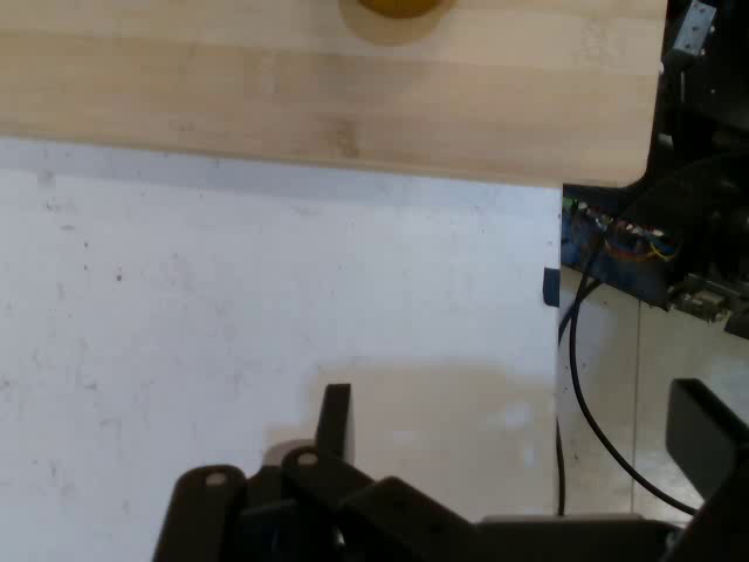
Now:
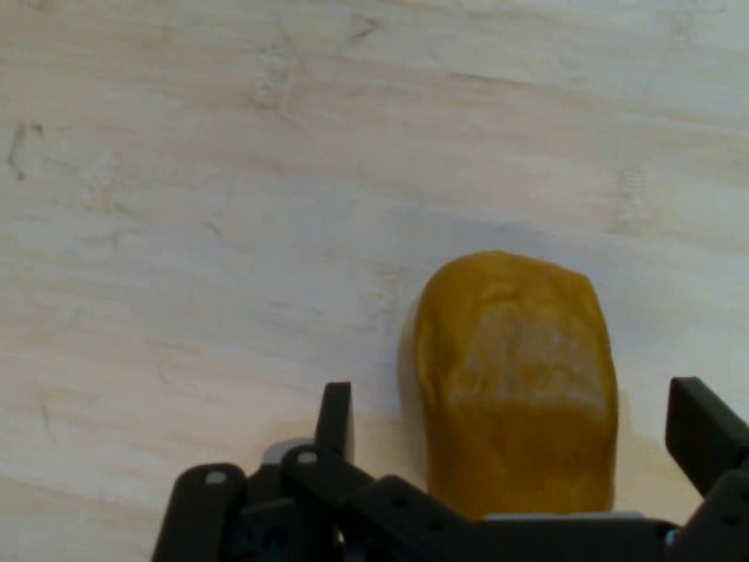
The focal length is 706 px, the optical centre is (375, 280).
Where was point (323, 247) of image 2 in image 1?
out of view
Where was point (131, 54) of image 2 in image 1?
out of view
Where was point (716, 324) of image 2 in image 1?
out of view
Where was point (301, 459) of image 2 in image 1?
on the gripper
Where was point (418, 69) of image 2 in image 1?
out of view
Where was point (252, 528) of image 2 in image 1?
on the gripper
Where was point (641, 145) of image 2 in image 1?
out of view
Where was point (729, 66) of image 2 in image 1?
out of view
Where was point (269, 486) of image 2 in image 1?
on the gripper
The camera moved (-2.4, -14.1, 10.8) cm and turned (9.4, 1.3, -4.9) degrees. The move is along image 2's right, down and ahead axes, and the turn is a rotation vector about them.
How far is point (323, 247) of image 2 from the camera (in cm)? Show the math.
In image 1: out of view, so can't triangulate
Depth by eye ≈ 26.4 cm
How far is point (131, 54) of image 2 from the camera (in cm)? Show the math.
In image 1: out of view, so can't triangulate
Depth by eye ≈ 28.6 cm
